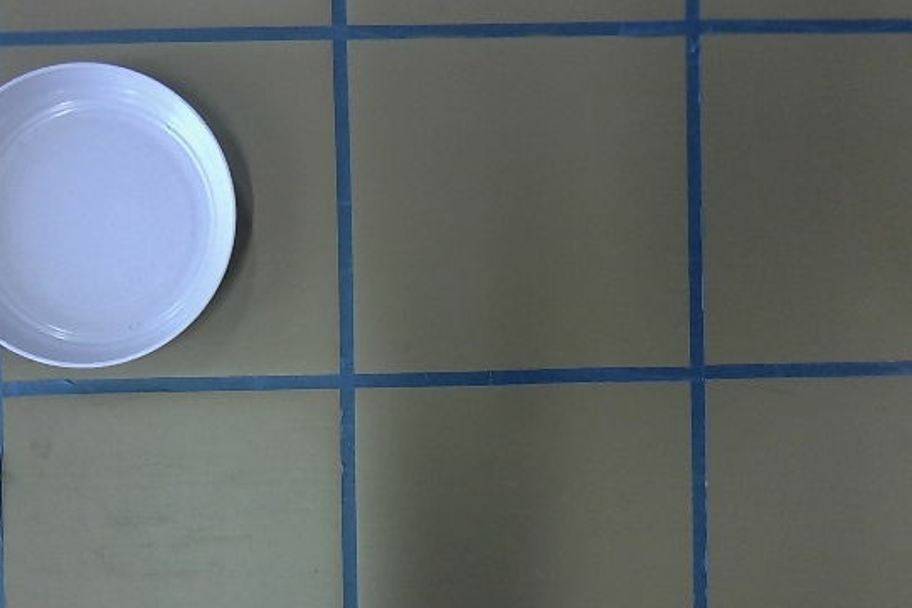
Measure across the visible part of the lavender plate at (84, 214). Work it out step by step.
Actual size ≈ 19.8 cm
Opposite edges: (83, 63), (83, 368)
Size in the image = 368 − 63 = 305 px
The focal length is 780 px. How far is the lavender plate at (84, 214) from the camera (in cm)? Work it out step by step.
Distance = focal length × actual size ÷ size in the image = 780 × 19.8 ÷ 305 = 50.6 cm
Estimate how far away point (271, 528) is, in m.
0.529
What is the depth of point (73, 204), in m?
0.526
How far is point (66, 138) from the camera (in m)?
0.525
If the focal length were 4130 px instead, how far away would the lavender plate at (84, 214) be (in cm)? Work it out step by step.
Distance = focal length × actual size ÷ size in the image = 4130 × 19.8 ÷ 305 = 268.1 cm
